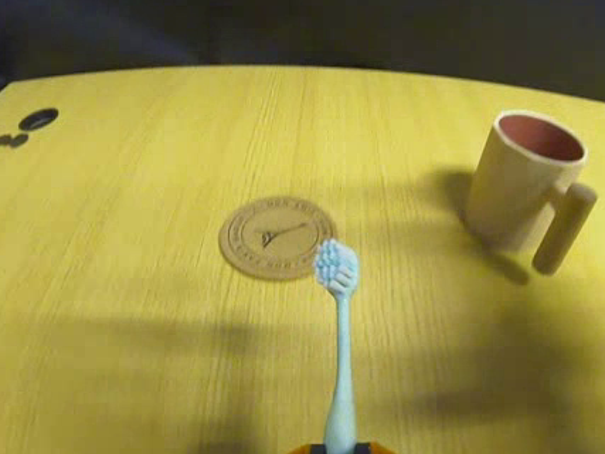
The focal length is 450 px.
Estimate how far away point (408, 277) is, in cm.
32.3
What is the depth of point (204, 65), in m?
0.54
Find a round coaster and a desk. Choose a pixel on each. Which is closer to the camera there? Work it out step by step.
Round coaster: pixel (279, 240), depth ≈ 33.8 cm
Desk: pixel (4, 372), depth ≈ 22.7 cm
Compare the depths: 22.7 < 33.8
Answer: desk
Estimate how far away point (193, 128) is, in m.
0.45
